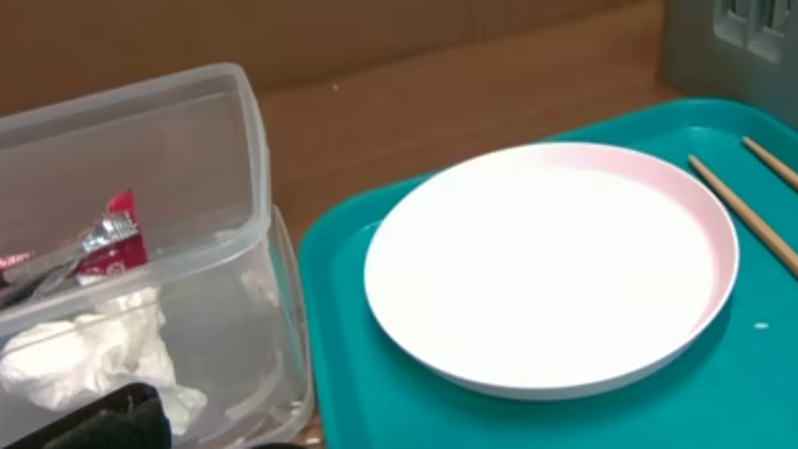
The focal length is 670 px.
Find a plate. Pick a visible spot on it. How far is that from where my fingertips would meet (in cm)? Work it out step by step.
Where the fingertips would meet: at (485, 421), depth ≈ 9.5 cm
Plate: at (553, 257), depth ≈ 35.0 cm
Forward = object depth − fingertip depth = 35.0 − 9.5 = 25.5 cm
Right of the fingertips ≈ 3.2 cm
Down from the fingertips ≈ 0.5 cm
Distance = √(forward² + right² + down²) = √(25.5² + 3.2² + 0.5²) = 25.7 cm
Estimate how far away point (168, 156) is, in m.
0.385
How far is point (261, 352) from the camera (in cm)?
27.6
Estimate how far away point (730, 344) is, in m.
0.300
